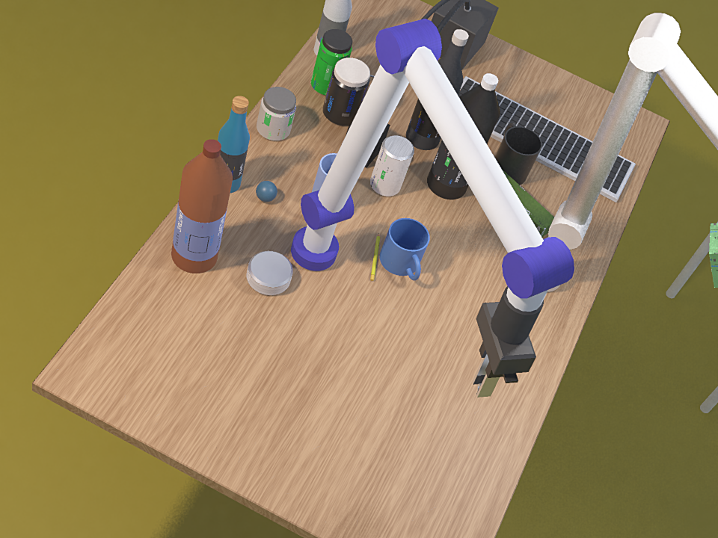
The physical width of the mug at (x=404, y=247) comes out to 0.08 meters.
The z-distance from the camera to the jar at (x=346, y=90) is 2.39 meters.
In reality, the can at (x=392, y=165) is 0.06 meters wide.
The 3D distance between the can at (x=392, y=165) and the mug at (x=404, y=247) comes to 0.17 meters.
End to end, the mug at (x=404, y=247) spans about 0.11 meters.
